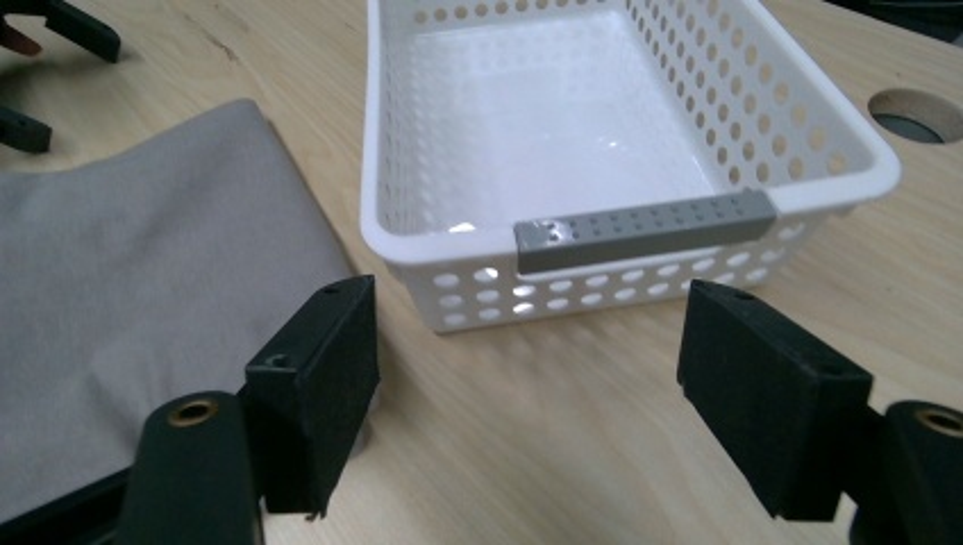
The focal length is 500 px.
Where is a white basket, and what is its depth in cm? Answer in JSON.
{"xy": [573, 116], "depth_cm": 29.1}
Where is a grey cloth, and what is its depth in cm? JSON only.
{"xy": [169, 244], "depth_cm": 22.4}
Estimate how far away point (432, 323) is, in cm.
20.3
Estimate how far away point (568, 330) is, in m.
0.213
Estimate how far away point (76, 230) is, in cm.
21.8
